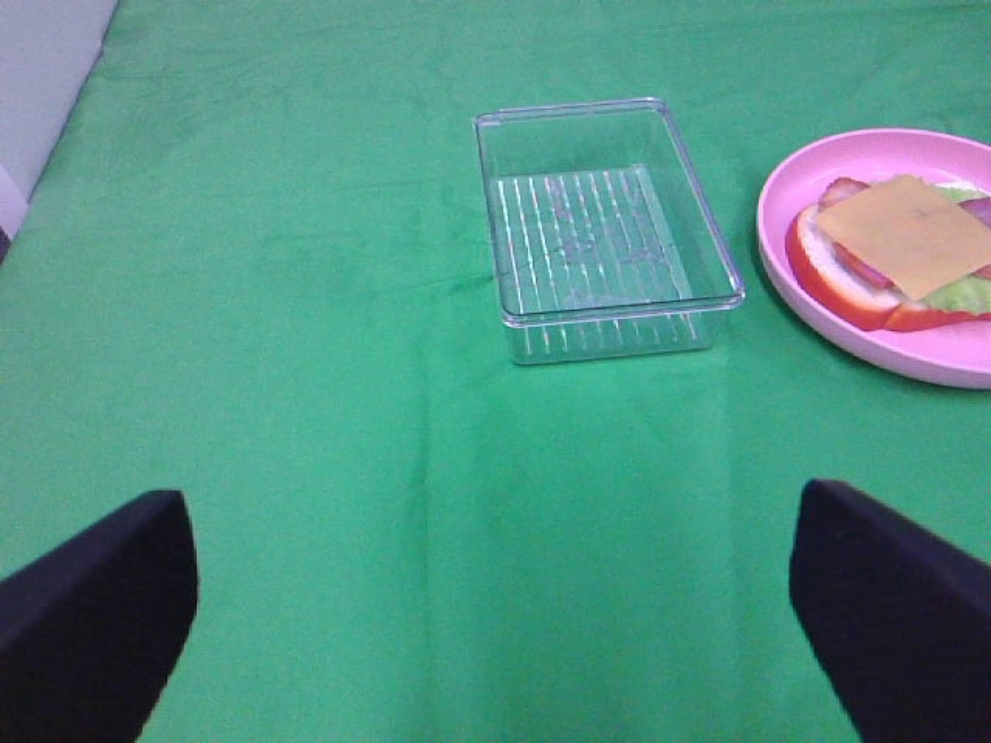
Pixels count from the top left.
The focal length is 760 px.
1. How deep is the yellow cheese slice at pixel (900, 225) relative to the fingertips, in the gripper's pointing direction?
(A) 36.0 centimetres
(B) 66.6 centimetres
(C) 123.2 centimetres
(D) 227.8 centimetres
A
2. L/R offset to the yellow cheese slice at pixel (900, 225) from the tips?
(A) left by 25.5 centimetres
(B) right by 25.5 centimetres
B
